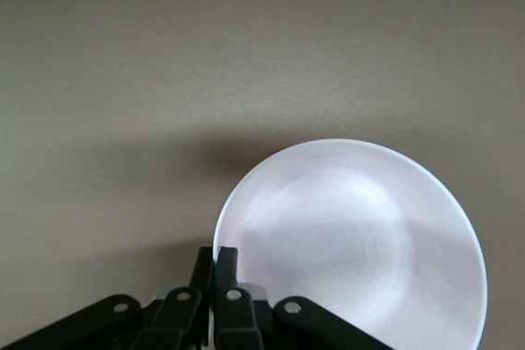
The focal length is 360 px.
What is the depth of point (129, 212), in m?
0.187
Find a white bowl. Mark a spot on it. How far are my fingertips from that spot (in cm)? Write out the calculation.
Where the fingertips would meet: pixel (216, 268), depth: about 16.4 cm
White bowl: pixel (343, 224), depth: about 18.2 cm
Ahead = object depth - fingertip depth = 18.2 - 16.4 = 1.8 cm
Right of the fingertips: about 6.4 cm
Down from the fingertips: about -1.6 cm
Distance = sqrt(ahead^2 + right^2 + down^2) = sqrt(1.8^2 + 6.4^2 + (-1.6)^2) = 6.8 cm
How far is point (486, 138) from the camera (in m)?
0.180
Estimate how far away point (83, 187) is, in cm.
18.8
